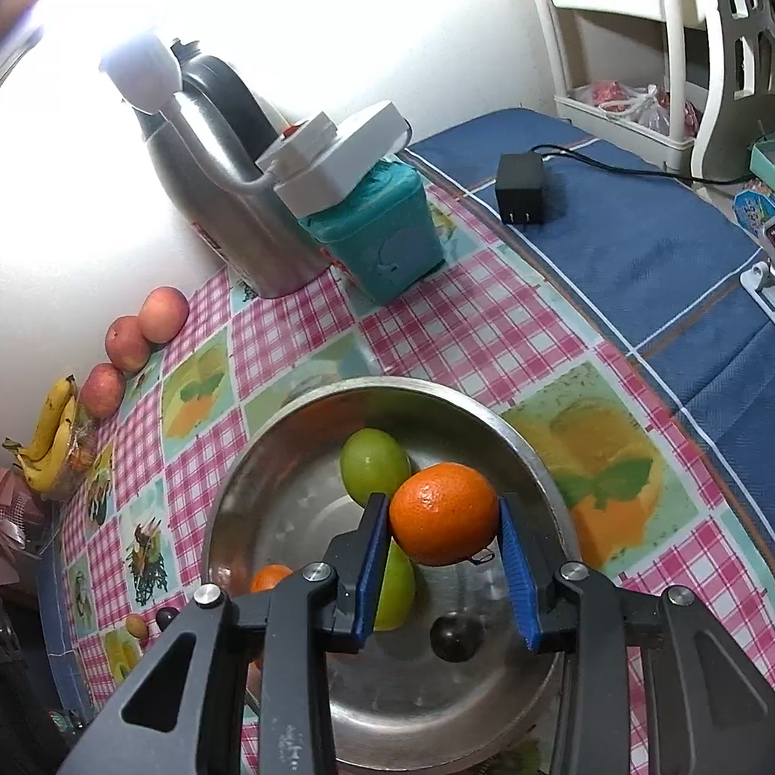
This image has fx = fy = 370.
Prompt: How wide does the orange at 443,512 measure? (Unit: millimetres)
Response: 34 millimetres

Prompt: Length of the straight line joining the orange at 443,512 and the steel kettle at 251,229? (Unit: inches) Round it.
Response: 11 inches

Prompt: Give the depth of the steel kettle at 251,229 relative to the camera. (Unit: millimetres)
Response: 257 millimetres

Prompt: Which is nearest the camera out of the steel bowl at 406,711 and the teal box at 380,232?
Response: the steel bowl

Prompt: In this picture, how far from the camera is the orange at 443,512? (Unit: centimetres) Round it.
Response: 10 centimetres

